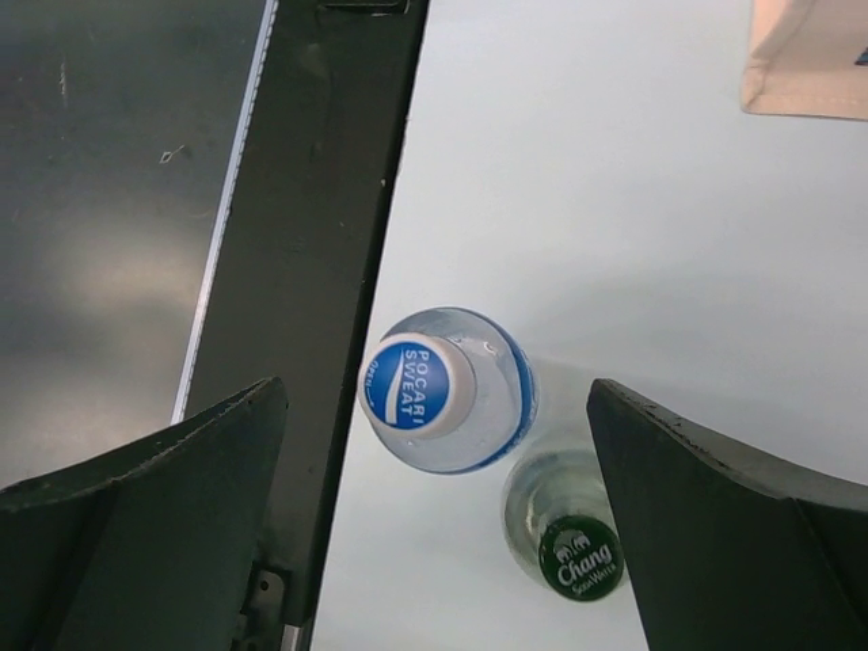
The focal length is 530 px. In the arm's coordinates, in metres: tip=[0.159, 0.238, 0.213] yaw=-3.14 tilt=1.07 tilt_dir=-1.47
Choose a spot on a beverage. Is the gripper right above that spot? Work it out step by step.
Beverage: pixel (448, 387)
Where the gripper would land: (435, 388)
Offset right in the picture ~ 0.005 m
Offset up in the picture ~ 0.000 m
Picture right, in the arm's axes = (cos(yaw), sin(yaw)) = (cos(-3.14), sin(-3.14)) = (-1.000, -0.002)
Picture up, in the arm's axes = (-sin(yaw), cos(yaw)) = (0.002, -1.000)
Move = offset right * picture right + offset up * picture up = 0.005 * (-1.000, -0.002) + 0.000 * (0.002, -1.000) = (-0.005, 0.000) m
New position = tip + move = (0.159, 0.238) + (-0.005, 0.000) = (0.154, 0.238) m
Length of the move = sqrt((-0.005)**2 + 0.000**2) = 0.005 m
Lined up (within 0.02 m)? 0.005 < 0.02, so yes
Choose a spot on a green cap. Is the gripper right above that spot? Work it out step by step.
Green cap: pixel (579, 549)
Where the gripper would land: (435, 388)
Offset right in the picture ~ 0.040 m
Offset up in the picture ~ -0.049 m
Picture right, in the arm's axes = (cos(yaw), sin(yaw)) = (cos(-3.14), sin(-3.14)) = (-1.000, -0.002)
Picture up, in the arm's axes = (-sin(yaw), cos(yaw)) = (0.002, -1.000)
Move = offset right * picture right + offset up * picture up = 0.040 * (-1.000, -0.002) + (-0.049) * (0.002, -1.000) = (-0.040, 0.049) m
New position = tip + move = (0.159, 0.238) + (-0.040, 0.049) = (0.119, 0.287) m
Length of the move = sqrt((-0.040)**2 + 0.049**2) = 0.063 m
Lined up (within 0.02 m)? 0.063 >= 0.02, so no
